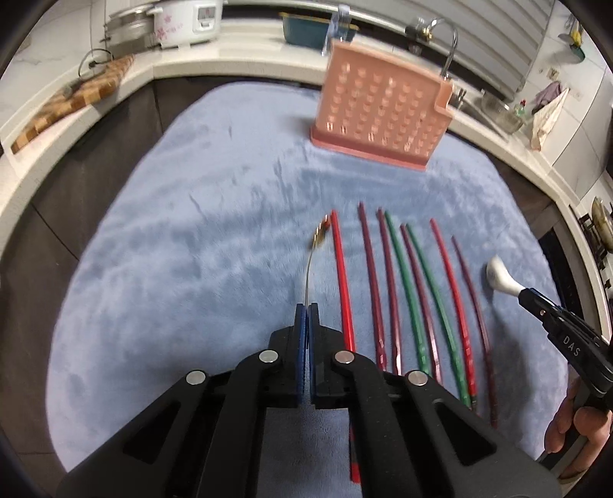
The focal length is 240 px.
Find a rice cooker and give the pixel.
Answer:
[184,19]

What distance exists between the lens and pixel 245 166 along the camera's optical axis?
0.249 m

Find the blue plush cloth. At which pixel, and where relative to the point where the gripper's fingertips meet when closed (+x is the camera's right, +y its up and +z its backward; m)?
(172, 249), offset (-0.113, 0.035, -0.046)

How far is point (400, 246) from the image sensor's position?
0.221m

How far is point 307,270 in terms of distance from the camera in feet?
0.626

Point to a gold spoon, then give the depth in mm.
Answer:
(317, 237), 210 mm

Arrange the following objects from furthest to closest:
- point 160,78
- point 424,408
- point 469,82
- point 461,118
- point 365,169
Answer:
1. point 469,82
2. point 461,118
3. point 160,78
4. point 365,169
5. point 424,408

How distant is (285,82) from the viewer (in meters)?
0.435

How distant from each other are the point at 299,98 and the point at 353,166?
233mm

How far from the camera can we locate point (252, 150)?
26.9 centimetres

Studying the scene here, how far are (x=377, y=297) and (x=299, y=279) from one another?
6.7 centimetres

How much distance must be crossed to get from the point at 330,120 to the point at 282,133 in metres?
0.074

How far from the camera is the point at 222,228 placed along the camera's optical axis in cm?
19.8

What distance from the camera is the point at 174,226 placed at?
0.190m

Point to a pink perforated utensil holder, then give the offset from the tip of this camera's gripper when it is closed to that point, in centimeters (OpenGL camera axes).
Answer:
[384, 109], offset (9.6, 20.8, -11.5)

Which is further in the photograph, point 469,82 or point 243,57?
point 469,82

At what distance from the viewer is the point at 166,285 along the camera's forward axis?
15.8 cm

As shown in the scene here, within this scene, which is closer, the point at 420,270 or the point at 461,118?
the point at 420,270

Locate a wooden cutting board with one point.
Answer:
[72,101]

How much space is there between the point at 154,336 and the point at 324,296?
0.134 meters

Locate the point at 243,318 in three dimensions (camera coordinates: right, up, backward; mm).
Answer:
(-45, -49, -158)

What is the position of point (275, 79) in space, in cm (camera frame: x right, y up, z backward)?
(-7.2, 38.2, -43.0)
